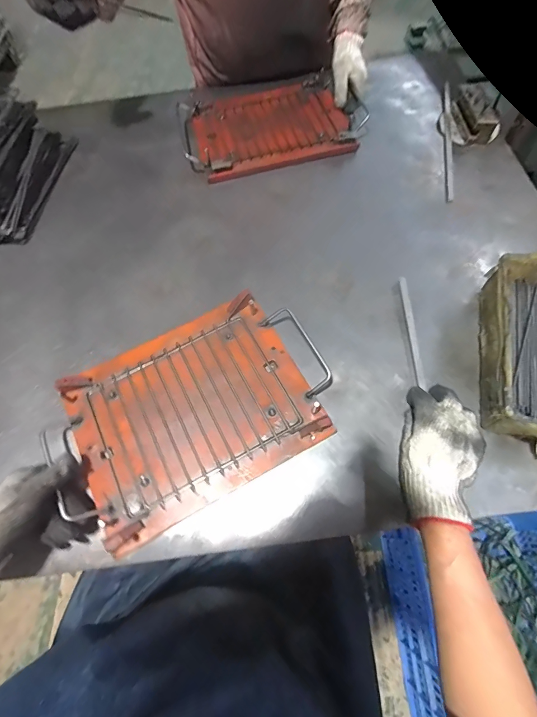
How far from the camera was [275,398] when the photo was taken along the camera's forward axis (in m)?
0.486

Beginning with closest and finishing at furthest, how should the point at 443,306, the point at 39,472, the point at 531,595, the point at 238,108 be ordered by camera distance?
the point at 39,472
the point at 443,306
the point at 238,108
the point at 531,595

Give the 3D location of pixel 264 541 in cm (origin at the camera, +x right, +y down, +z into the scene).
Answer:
(-0.5, 22.3, 43.6)

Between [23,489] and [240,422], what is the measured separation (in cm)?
24.8

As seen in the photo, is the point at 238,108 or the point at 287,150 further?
the point at 238,108

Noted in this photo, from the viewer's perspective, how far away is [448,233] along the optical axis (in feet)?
1.987

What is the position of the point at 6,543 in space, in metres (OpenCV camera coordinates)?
(-0.264, 0.187, 0.361)

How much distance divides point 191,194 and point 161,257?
0.145 metres

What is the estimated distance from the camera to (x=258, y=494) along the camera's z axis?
457 mm

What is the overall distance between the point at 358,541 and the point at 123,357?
87.2 cm

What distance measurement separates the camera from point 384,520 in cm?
43.4

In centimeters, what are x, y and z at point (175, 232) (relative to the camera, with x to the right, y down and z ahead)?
(-16.2, -22.0, 62.3)

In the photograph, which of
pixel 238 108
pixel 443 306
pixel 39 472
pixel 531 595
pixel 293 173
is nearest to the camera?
pixel 39 472

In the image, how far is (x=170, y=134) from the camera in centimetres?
74.6

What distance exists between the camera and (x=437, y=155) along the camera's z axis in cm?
69.1

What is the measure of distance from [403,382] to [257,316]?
9.03 inches

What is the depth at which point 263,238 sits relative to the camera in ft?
1.993

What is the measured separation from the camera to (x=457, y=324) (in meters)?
0.529

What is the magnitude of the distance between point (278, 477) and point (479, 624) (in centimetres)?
24.0

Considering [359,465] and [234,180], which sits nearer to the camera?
[359,465]

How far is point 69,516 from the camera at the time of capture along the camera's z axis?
0.410 m

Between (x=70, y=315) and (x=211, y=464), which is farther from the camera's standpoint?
(x=70, y=315)

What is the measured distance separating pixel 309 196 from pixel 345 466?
466 millimetres
